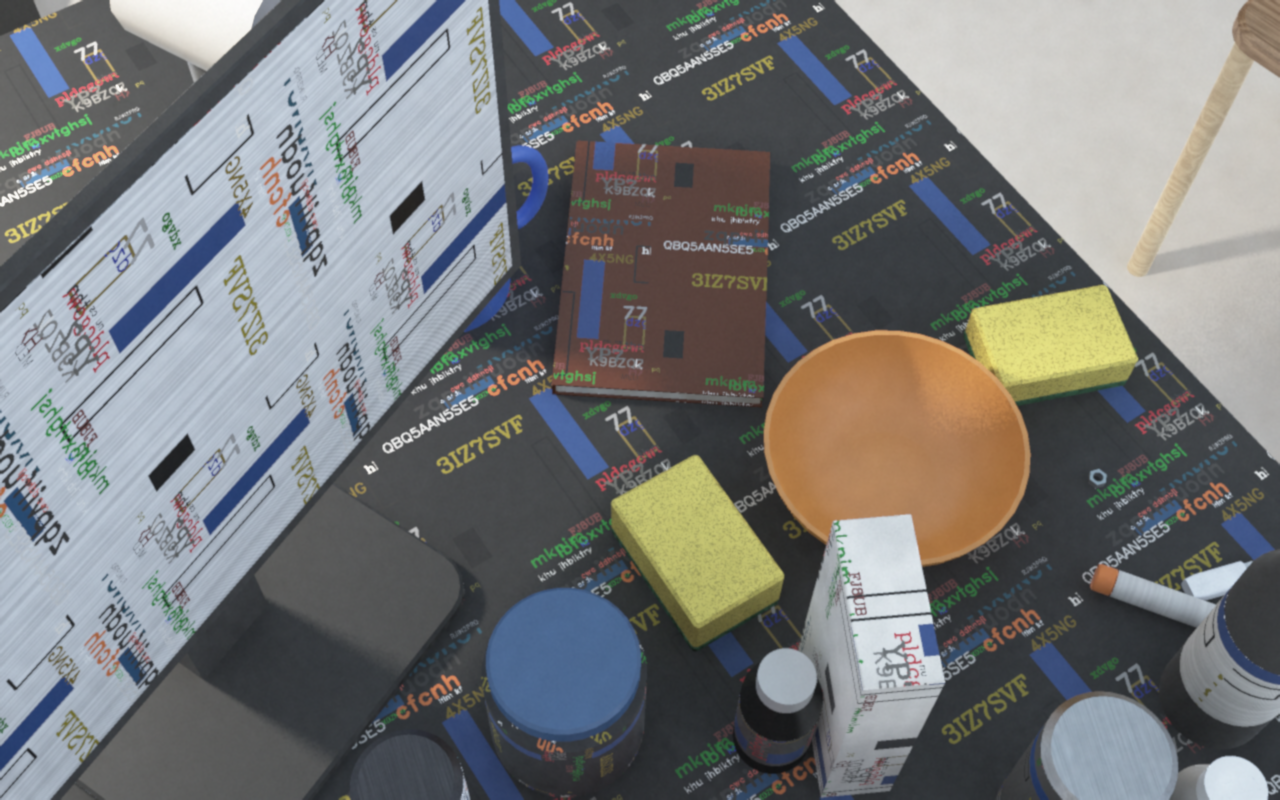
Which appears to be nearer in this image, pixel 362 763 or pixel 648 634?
pixel 362 763

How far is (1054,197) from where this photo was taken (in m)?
2.219

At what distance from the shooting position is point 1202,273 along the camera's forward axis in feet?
7.092

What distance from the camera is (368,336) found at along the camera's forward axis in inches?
33.60

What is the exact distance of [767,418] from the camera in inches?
38.02

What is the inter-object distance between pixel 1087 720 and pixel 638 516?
0.903 feet

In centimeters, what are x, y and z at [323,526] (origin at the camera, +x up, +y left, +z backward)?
(-7.4, 18.6, -96.8)

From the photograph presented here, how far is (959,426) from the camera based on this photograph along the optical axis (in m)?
1.003

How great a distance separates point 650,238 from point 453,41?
321mm

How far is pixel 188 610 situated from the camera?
836 mm

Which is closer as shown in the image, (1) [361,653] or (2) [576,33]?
(1) [361,653]

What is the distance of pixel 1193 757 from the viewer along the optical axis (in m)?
0.917

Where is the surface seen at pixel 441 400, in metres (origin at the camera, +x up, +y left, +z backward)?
(0.000, 0.123, -1.023)

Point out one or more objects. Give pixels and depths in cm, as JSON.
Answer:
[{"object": "marker", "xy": [1150, 595], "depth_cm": 94.9}, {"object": "book", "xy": [665, 275], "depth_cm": 105.7}]

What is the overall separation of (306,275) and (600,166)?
37.3cm

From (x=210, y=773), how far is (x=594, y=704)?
23.0 cm

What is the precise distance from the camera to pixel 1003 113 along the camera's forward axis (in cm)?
229.0

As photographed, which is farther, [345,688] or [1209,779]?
[345,688]
